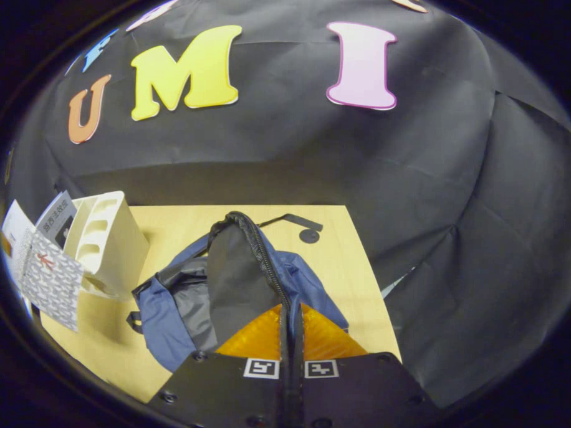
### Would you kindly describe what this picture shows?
A gripper reaches toward a blue and black bag on a light wooden table, beside a white holder with papers, with colourful letters on a black backdrop behind.

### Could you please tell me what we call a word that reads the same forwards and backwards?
A palindrome

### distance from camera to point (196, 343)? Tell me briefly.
Its depth is about 11.3 in.

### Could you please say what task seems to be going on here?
The gripper seems to be handling or opening a bag.

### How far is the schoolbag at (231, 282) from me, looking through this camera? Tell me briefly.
7.0 in or so.

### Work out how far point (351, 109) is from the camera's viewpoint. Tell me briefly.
Point (351, 109) sits about 16.5 in away.

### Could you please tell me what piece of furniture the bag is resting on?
A light wooden table

